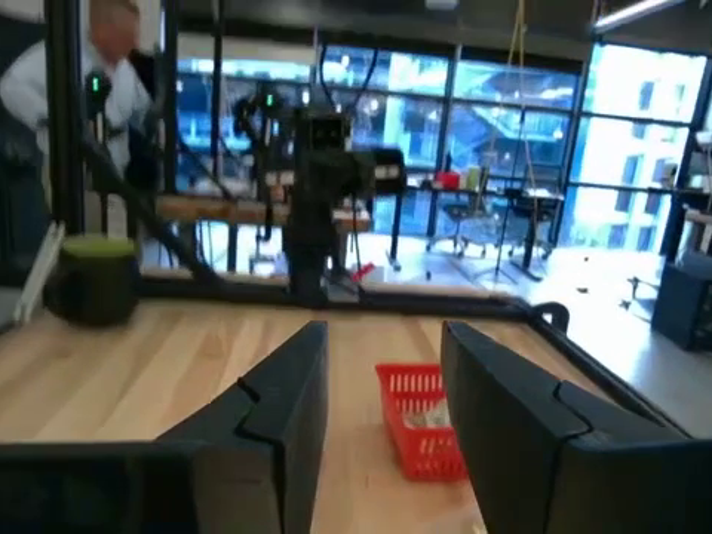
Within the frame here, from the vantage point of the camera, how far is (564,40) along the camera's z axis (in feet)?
12.956

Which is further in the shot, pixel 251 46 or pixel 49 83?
pixel 251 46

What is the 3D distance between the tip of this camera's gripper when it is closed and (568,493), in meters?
0.053

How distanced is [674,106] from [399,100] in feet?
7.587

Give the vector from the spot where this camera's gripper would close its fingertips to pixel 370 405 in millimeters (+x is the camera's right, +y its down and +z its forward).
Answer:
(5, 125, 391)

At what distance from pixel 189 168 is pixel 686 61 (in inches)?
162.95

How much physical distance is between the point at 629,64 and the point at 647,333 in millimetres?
2301

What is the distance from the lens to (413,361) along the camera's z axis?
0.617 meters

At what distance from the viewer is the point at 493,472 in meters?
0.082

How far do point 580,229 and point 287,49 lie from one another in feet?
9.394

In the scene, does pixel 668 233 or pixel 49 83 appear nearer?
pixel 49 83

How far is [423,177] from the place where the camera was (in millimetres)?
4130

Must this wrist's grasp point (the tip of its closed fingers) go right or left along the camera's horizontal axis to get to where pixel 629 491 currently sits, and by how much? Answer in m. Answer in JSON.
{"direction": "right", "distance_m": 0.019}

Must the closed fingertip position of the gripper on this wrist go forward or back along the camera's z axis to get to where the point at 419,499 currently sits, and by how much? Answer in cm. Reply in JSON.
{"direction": "forward", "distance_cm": 26.3}

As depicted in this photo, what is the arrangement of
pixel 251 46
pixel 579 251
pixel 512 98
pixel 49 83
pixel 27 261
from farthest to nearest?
pixel 579 251, pixel 512 98, pixel 251 46, pixel 27 261, pixel 49 83

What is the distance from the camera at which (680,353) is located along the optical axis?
2.836 m

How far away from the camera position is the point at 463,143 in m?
4.066

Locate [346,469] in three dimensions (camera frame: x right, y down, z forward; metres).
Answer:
(-0.008, 0.166, 0.399)

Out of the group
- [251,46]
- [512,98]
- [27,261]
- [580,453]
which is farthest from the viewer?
[512,98]

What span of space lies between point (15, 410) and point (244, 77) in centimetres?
336.1

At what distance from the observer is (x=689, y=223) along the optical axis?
3543 mm

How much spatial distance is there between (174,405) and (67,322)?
0.889 ft

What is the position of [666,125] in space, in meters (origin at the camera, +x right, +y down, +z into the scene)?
(2.613, -1.192, 4.075)

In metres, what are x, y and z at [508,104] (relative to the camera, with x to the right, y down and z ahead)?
(1.256, -1.345, 4.015)

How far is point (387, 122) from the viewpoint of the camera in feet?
13.213

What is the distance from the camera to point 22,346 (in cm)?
55.2

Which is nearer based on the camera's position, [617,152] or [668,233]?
[668,233]
